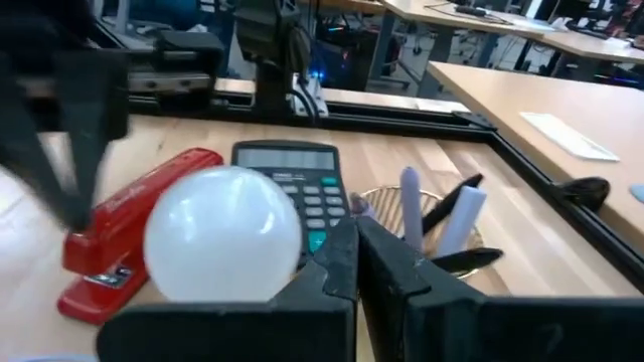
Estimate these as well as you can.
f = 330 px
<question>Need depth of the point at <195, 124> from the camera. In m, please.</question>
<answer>0.46 m</answer>
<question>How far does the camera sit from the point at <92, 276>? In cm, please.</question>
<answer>23 cm</answer>
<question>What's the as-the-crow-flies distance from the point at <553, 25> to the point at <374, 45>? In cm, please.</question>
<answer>132 cm</answer>
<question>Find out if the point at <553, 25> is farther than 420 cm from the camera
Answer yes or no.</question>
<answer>no</answer>
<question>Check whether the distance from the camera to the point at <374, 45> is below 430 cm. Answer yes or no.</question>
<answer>yes</answer>
